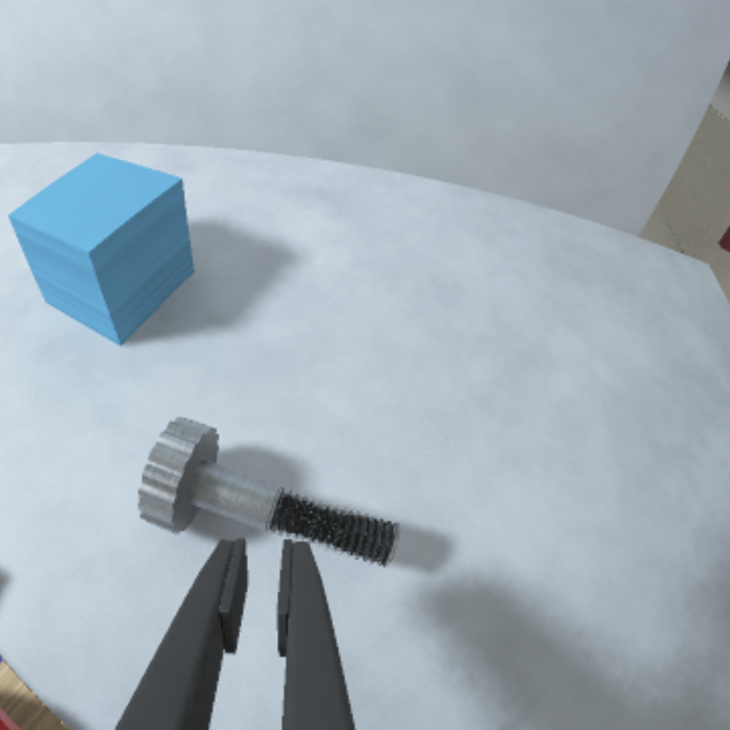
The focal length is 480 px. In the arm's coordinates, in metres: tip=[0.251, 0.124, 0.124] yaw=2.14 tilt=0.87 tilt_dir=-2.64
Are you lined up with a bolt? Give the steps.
Bolt: at (246, 497)
Going straight down, the gripper lands at: (266, 596)
Gap right in the picture ≈ -0.007 m
Gap up in the picture ≈ 0.027 m
Picture right, in the arm's axes = (cos(yaw), sin(yaw)) = (cos(2.14), sin(2.14)) = (-0.539, 0.842)
Picture up, in the arm's axes = (-sin(yaw), cos(yaw)) = (-0.842, -0.539)
Move = gap right · picture right + gap up · picture up = -0.007 · (-0.539, 0.842) + 0.027 · (-0.842, -0.539) = (-0.019, -0.020) m
Target = tip + move = (0.251, 0.124) + (-0.019, -0.020) = (0.232, 0.104) m
Distance to move = √((-0.019)² + (-0.020)²) = 0.028 m
Lined up (within 0.02 m)? 0.028 ≥ 0.02, so no
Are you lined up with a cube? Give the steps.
Cube: at (108, 244)
Going straight down, the gripper lands at: (266, 596)
Gap right in the picture ≈ -0.067 m
Gap up in the picture ≈ 0.113 m
Picture right, in the arm's axes = (cos(yaw), sin(yaw)) = (cos(2.14), sin(2.14)) = (-0.539, 0.842)
Picture up, in the arm's axes = (-sin(yaw), cos(yaw)) = (-0.842, -0.539)
Move = gap right · picture right + gap up · picture up = -0.067 · (-0.539, 0.842) + 0.113 · (-0.842, -0.539) = (-0.059, -0.117) m
Target = tip + move = (0.251, 0.124) + (-0.059, -0.117) = (0.192, 0.007) m
Distance to move = √((-0.059)² + (-0.117)²) = 0.131 m
Lined up (within 0.02 m)? 0.131 ≥ 0.02, so no
